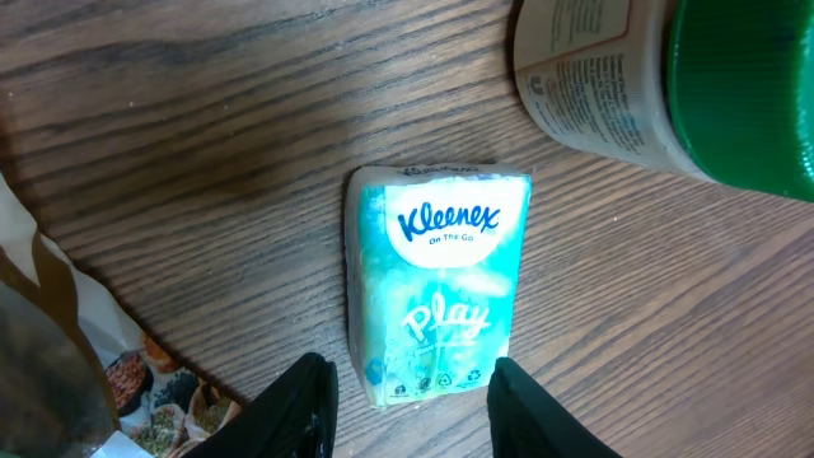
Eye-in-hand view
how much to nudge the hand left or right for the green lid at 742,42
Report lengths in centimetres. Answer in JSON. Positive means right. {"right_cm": 5.2}
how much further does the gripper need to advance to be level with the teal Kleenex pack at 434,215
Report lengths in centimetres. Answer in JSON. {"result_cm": 2.9}
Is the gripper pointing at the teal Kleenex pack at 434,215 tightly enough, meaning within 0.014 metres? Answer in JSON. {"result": false}
